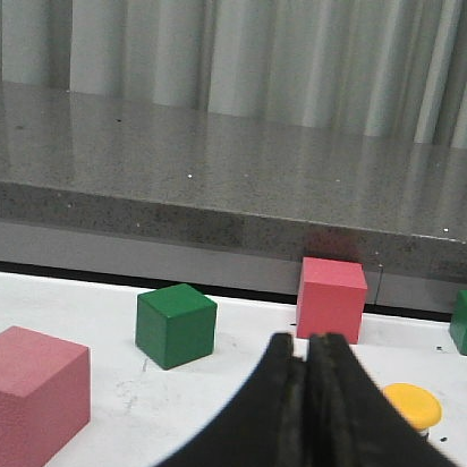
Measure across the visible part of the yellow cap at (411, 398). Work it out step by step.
Physical size ≈ 3.5 cm
Edges: (396, 383), (437, 424)
Size in the image = √((437 - 396)² + (424 - 383)²) = 58 px
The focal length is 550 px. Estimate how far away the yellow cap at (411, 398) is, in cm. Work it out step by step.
Depth = focal length × physical size / size in the image = 550 × 3.5 / 58 = 33.2 cm
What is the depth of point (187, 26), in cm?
110.2
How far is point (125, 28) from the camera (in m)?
1.111
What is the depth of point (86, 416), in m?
0.378
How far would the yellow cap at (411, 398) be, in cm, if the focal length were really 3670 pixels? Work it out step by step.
Depth = focal length × physical size / size in the image = 3670 × 3.5 / 58 = 221.5 cm
